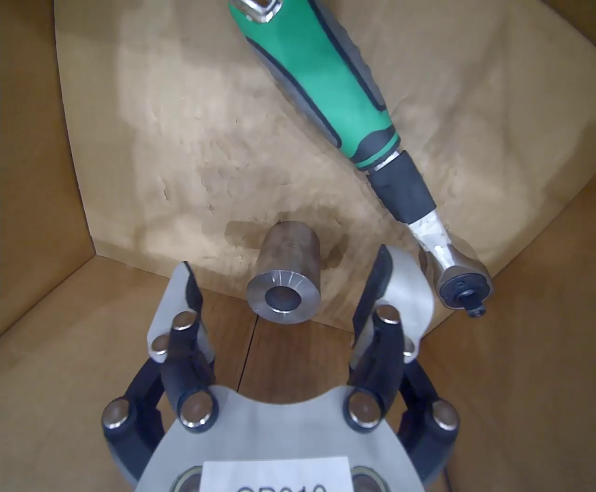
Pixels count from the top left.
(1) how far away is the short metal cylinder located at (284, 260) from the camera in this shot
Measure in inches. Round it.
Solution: 5 inches
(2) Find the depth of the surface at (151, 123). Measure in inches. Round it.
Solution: 5 inches
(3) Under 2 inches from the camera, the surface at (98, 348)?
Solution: No
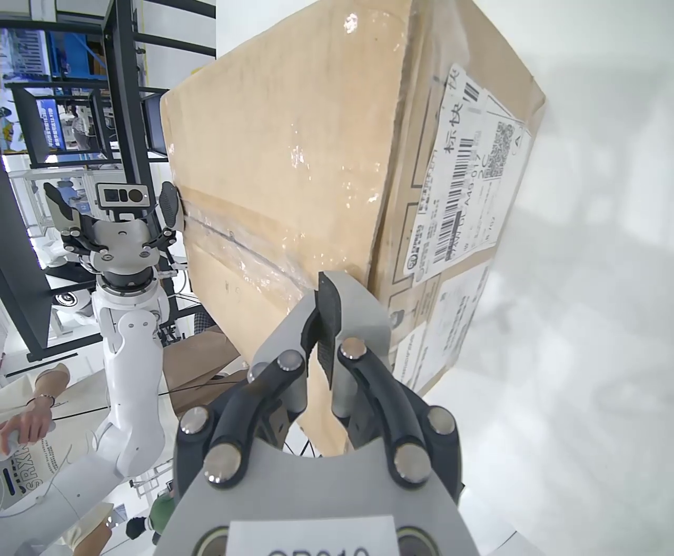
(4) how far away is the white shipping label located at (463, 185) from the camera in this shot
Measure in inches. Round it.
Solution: 5 inches
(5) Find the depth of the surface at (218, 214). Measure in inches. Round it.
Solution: 8 inches
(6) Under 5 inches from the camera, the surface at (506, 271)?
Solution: No
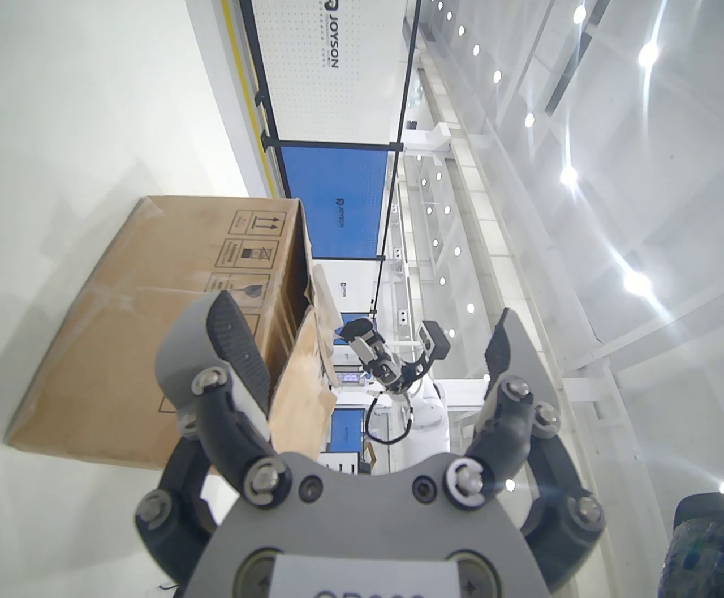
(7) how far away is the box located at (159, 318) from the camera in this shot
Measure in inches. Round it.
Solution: 8 inches
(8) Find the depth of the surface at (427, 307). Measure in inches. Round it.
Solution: 282 inches
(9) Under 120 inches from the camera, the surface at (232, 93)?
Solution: Yes
